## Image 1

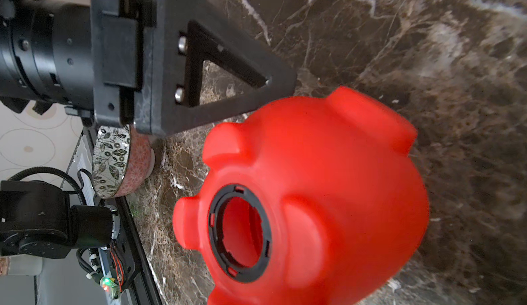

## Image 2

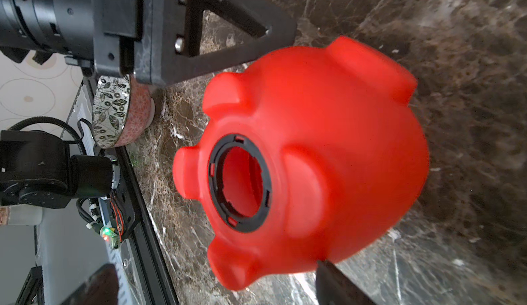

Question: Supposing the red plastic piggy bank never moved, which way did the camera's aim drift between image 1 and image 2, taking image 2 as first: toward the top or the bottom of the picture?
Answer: the top

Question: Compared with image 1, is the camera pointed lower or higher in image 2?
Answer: lower

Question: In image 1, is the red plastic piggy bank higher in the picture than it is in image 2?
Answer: no

